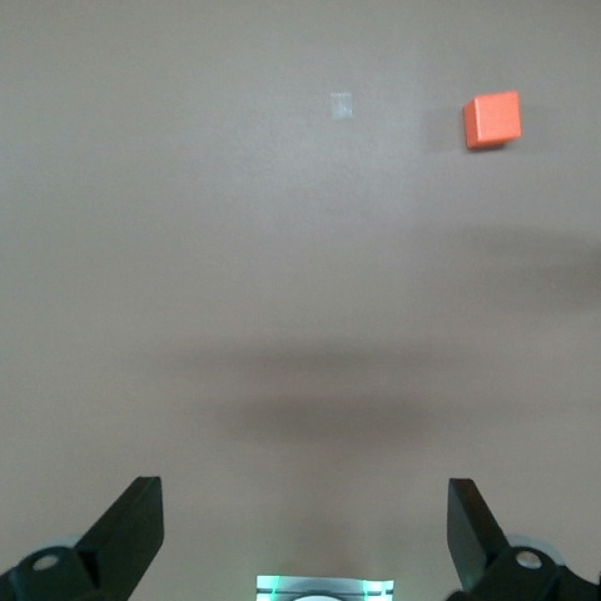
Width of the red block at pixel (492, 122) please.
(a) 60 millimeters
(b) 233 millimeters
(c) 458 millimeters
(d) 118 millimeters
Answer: a
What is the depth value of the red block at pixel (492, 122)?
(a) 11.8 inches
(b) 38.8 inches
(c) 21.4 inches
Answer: c
